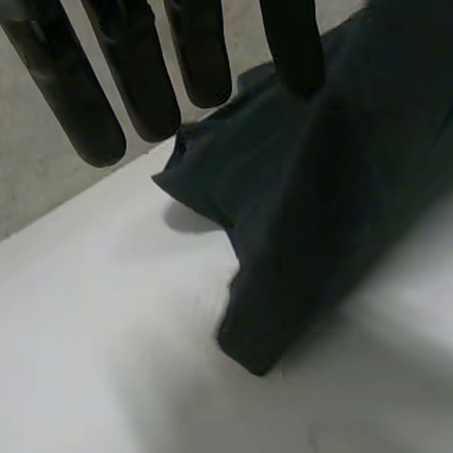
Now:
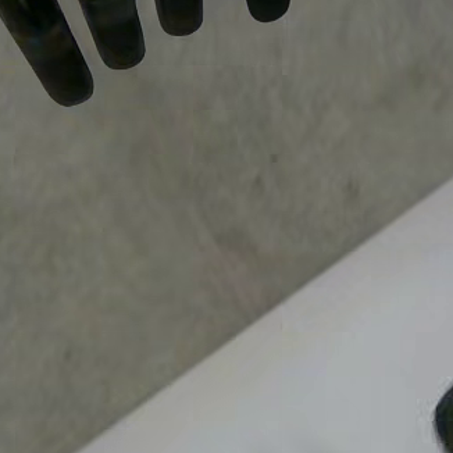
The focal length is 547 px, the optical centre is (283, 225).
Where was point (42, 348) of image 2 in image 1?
out of view
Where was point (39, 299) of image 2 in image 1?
out of view
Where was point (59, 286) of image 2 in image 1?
out of view
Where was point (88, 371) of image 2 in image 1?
out of view
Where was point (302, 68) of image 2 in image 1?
out of view
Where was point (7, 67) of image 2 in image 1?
out of view
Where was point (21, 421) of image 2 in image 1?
out of view
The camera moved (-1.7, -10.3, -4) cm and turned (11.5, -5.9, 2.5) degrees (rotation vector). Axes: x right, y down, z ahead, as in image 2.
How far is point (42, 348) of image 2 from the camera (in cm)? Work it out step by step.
Same point in image 1: out of view, so can't triangulate
Estimated depth ≈ 61.4 cm
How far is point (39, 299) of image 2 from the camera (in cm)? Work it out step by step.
Same point in image 1: out of view, so can't triangulate
Estimated depth ≈ 61.3 cm
